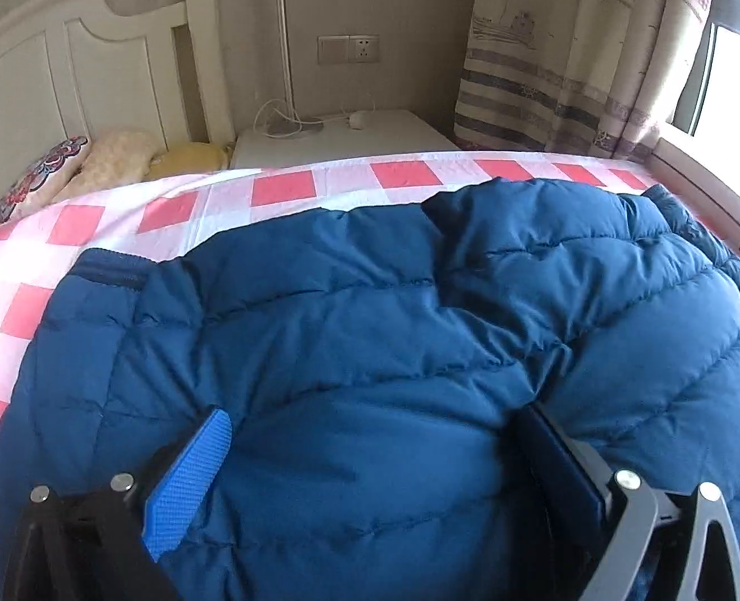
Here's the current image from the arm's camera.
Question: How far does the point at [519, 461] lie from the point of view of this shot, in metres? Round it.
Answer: 0.10

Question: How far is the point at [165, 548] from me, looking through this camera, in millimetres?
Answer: 55

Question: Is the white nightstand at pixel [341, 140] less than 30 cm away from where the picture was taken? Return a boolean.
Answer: False

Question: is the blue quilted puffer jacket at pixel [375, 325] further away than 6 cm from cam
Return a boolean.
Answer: True

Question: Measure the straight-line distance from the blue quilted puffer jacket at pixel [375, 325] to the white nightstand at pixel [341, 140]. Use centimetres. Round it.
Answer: 72

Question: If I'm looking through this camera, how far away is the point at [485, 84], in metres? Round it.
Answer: 0.65

